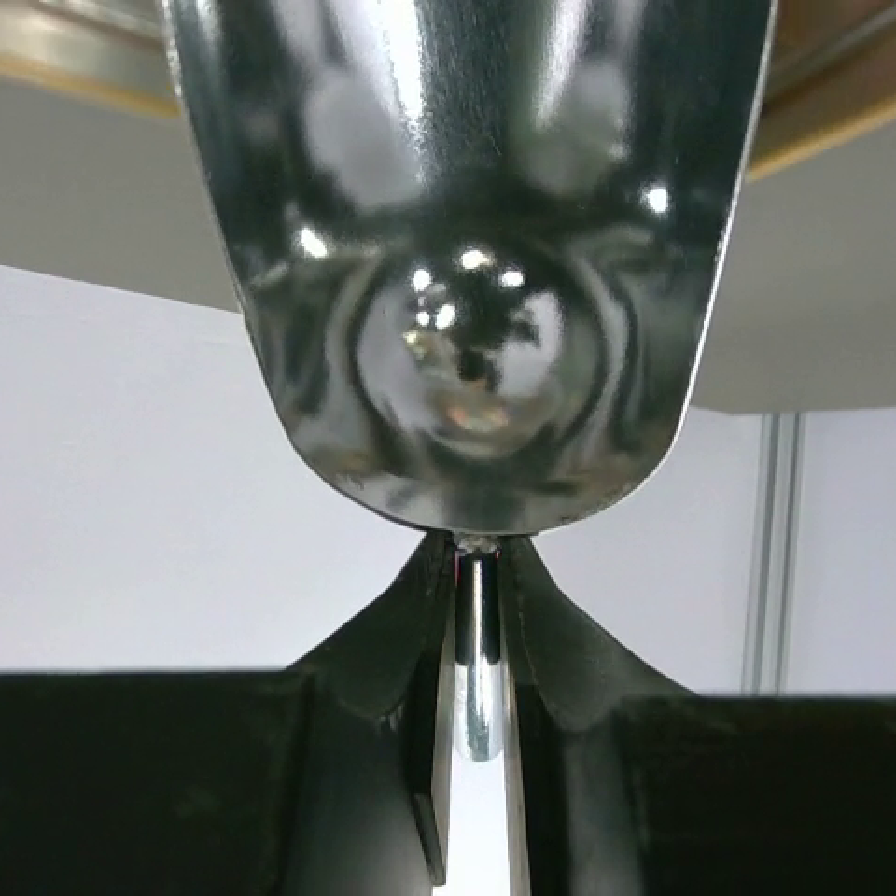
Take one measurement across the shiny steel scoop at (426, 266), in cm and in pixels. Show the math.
Actual span ≈ 5.8 cm
Edge pixels: (232, 266), (719, 266)
Span in the image = 719 − 232 = 487 px
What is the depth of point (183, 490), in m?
0.47
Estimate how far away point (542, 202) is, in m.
0.08
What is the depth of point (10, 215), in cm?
32.4
